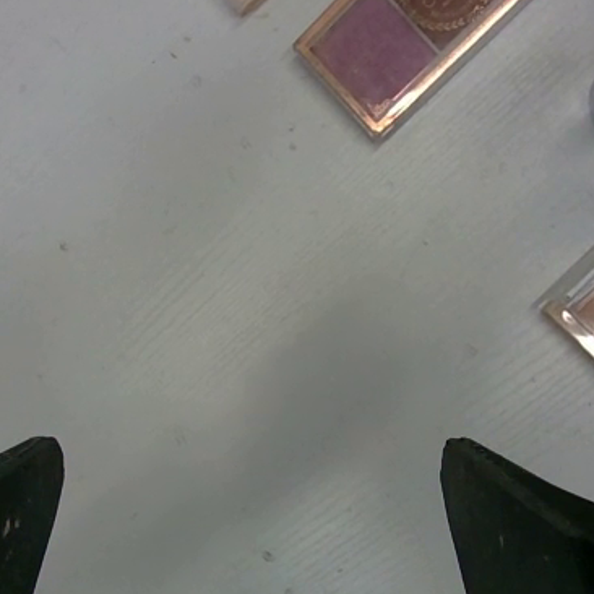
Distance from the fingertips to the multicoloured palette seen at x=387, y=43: 16.4 centimetres.
